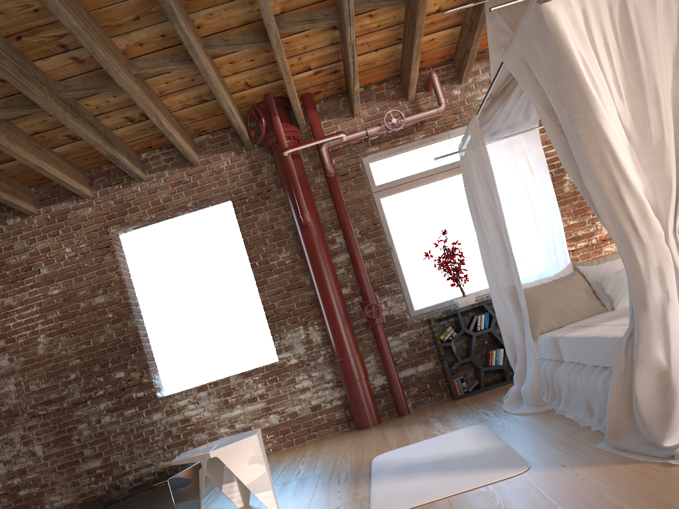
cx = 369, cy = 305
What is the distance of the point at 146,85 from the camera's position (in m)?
4.87

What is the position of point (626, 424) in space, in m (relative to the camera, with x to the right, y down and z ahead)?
(1.20, 0.55, 2.71)

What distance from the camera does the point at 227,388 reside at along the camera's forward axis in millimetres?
5995

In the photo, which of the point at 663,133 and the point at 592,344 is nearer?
the point at 663,133

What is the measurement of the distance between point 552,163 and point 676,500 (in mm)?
4697

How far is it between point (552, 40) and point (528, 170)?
226 centimetres

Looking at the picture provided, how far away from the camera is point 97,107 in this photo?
5.04m

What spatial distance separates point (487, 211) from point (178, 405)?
12.1ft

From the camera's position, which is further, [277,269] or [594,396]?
[277,269]

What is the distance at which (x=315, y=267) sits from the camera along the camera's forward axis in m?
5.75

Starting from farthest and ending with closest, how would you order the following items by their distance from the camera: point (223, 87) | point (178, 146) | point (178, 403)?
point (178, 403), point (178, 146), point (223, 87)

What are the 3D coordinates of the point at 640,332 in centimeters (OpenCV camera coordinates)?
(119, 12, 256)

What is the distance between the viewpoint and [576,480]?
2524mm

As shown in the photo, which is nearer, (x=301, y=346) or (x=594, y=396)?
(x=594, y=396)

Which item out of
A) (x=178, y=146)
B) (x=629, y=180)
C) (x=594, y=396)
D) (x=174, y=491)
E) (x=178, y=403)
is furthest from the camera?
(x=178, y=403)

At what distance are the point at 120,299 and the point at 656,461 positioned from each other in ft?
17.3

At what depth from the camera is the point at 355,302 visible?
604 centimetres

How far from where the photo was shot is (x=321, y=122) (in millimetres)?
6136

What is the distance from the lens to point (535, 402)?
13.5 feet

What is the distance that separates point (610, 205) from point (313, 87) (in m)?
4.00

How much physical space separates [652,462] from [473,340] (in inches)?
129

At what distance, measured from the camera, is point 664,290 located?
98.7 inches

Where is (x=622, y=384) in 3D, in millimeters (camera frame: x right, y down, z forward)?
(1183, 371, 2725)
